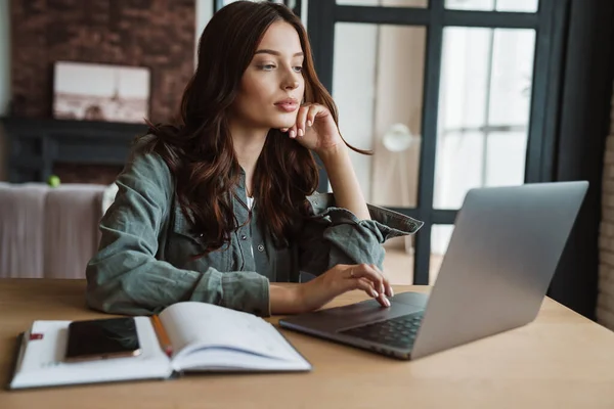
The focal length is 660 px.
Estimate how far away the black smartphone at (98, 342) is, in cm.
74.7
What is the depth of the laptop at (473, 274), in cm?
84.8
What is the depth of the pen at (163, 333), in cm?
80.1
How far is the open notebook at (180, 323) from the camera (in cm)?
73.2
